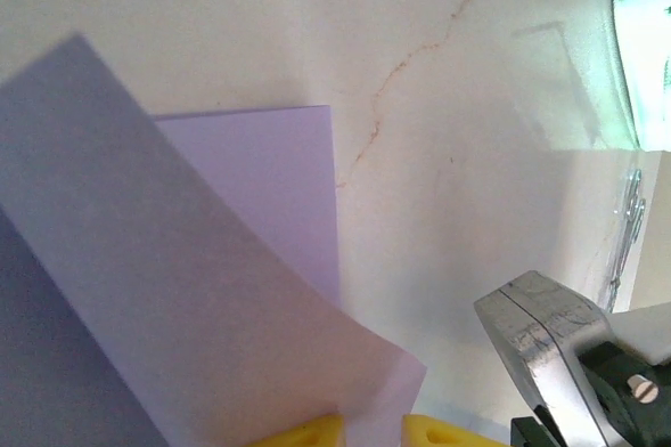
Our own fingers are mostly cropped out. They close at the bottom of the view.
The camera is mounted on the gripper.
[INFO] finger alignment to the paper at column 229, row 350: Left 0.9 in, up 1.1 in
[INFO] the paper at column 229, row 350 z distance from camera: 2.9 in
